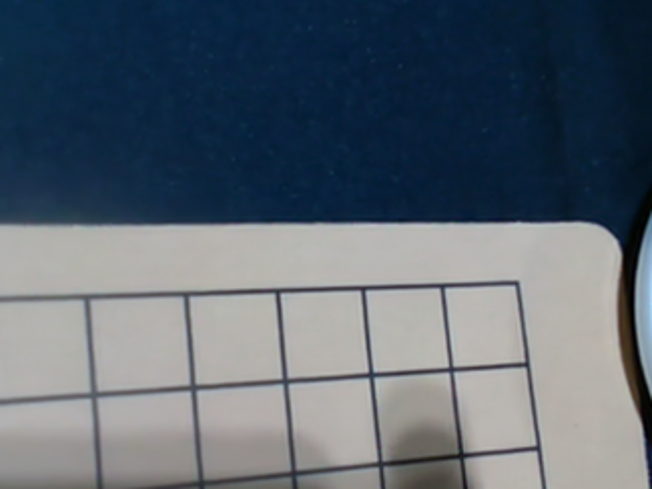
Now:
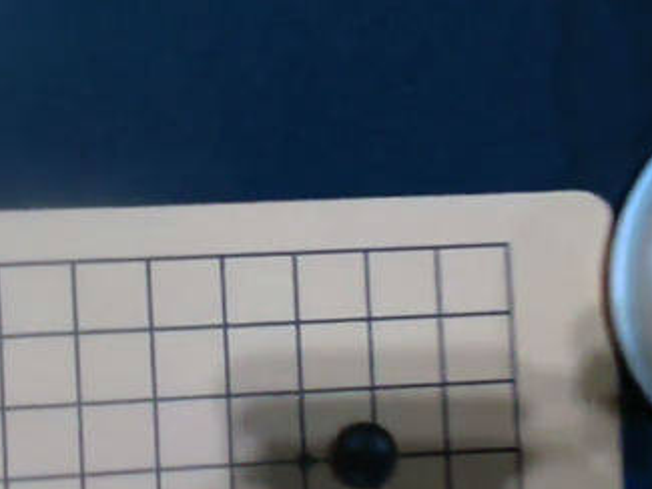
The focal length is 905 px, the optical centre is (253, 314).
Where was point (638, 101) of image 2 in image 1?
[636, 126]
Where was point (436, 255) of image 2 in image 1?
[442, 295]
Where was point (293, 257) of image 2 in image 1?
[288, 295]
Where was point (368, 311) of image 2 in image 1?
[369, 364]
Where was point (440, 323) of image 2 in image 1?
[452, 379]
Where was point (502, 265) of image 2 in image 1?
[514, 308]
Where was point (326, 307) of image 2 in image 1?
[330, 358]
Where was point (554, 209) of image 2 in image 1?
[563, 242]
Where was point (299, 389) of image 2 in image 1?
[293, 470]
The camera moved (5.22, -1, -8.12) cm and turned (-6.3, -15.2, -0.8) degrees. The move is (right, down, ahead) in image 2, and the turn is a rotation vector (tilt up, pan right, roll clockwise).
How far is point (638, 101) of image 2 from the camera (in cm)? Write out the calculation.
Same point in image 1: (636, 126)
Lens distortion: small
Corrected for the turn = (636, 126) rotated by (6.3, 15.2, 0.8) degrees = (988, -16)
Shift in x = 988 − 638 = 350 px
Pixels from centre = 988 − 253 = 735 px
Depth = (focal length × move right − pixels from centre × move ahead) / shift = (905 × 5.22 − 735 × (-8.12)) / 350 = (4724.1 − (-5968.2)) / 350 = 10692.3 / 350 = 30.5 cm
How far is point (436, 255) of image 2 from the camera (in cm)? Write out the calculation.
Same point in image 1: (442, 295)
Lens distortion: small
Corrected for the turn = (442, 295) rotated by (6.3, 15.2, 0.8) degrees = (718, 192)
Shift in x = 718 − 436 = 282 px
Pixels from centre = 718 − 253 = 465 px
Depth = (focal length × move right − pixels from centre × move ahead) / shift = (905 × 5.22 − 465 × (-8.12)) / 282 = (4724.1 − (-3775.8)) / 282 = 8499.9 / 282 = 30.1 cm
